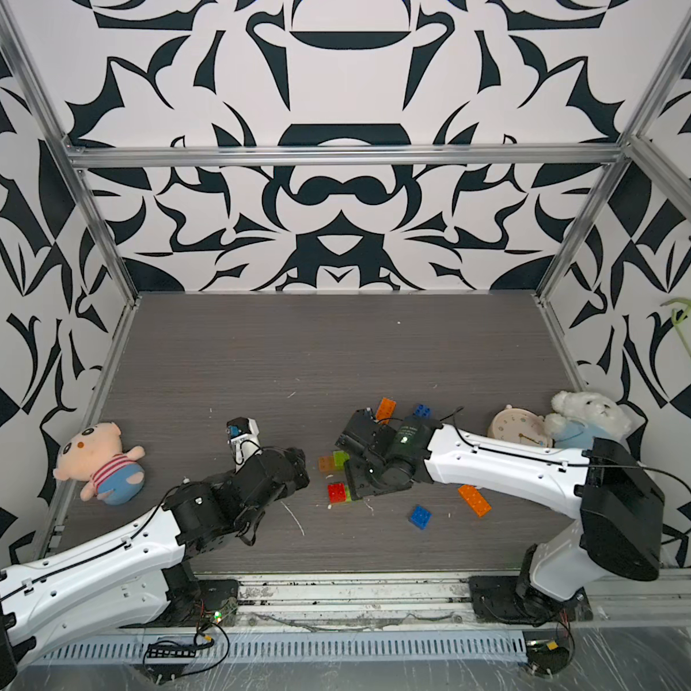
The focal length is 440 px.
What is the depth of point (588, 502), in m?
0.433
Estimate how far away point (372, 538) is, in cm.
82.6
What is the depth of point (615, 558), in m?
0.452
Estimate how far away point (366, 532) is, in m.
0.835
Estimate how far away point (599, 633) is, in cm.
72.7
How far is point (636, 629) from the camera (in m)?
0.737
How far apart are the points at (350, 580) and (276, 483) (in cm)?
32.8
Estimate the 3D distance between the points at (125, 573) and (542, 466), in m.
0.478
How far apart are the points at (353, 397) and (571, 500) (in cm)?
59.6
